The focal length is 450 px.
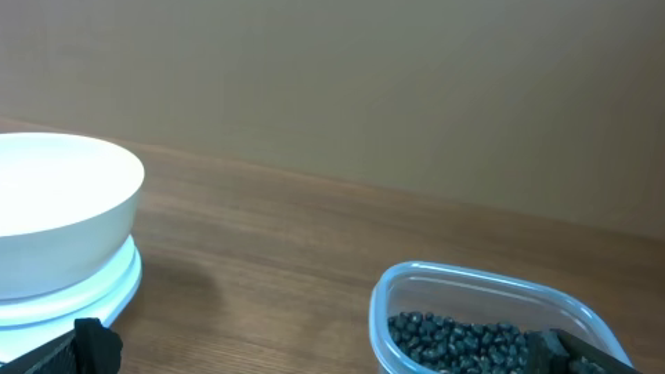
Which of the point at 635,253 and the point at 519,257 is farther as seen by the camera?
the point at 635,253

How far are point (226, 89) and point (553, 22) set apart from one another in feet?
1.37

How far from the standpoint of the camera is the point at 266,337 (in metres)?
0.35

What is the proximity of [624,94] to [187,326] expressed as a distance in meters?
0.56

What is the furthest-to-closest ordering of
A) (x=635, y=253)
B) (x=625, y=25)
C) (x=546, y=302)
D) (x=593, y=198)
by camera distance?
(x=593, y=198)
(x=635, y=253)
(x=625, y=25)
(x=546, y=302)

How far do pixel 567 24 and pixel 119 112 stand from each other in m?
0.60

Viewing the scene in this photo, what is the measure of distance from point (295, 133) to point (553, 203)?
370 mm

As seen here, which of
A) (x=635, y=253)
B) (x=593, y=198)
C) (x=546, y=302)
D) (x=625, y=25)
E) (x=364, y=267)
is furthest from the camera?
(x=593, y=198)

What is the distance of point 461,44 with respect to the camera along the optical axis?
549 millimetres

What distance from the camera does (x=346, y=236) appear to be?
506 millimetres

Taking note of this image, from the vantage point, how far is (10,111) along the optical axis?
0.66 m

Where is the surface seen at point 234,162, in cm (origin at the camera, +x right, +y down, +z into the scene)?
(-14.1, -3.6, 64.0)

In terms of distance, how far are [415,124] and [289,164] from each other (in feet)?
0.61

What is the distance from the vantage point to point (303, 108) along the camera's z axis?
23.92 inches

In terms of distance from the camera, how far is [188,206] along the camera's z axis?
51.0cm

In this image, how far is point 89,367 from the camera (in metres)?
0.09

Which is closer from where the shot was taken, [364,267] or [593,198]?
[364,267]

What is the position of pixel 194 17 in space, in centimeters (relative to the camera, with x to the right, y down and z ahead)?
(-17.9, -22.0, 57.4)

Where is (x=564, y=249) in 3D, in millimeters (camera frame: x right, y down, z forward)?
(287, 77, 557)

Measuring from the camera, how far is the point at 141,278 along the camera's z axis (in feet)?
1.27

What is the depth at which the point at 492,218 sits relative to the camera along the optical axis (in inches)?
23.72

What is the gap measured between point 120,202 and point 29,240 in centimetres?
5.9

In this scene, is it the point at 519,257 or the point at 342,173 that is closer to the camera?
the point at 519,257
